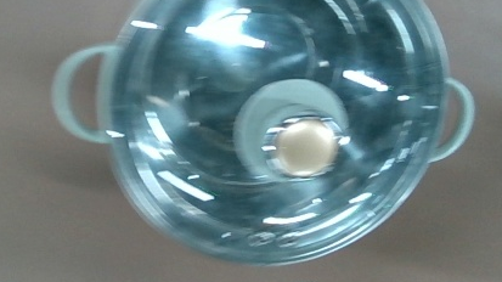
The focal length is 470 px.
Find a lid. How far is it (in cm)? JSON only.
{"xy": [277, 91], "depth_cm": 28.8}
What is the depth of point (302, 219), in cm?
37.7
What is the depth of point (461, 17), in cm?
45.0
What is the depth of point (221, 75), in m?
0.367
